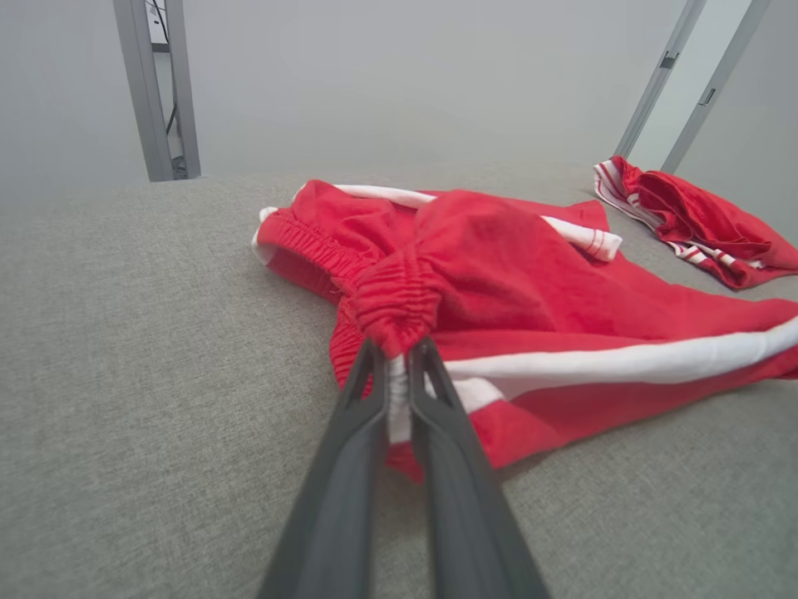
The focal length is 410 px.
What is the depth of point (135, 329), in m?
0.182
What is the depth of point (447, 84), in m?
0.709
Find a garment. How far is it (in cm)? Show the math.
Pixel: (713, 234)
Edges: (597, 165), (782, 276)
Span in pixels = √((782 − 597)² + (276 − 165)²) = 216 px
Physical span ≈ 20.0 cm
Distance from the camera = focal length × physical span ÷ span in pixels = 410 × 20.0 ÷ 216 = 38.0 cm
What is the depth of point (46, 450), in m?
0.136
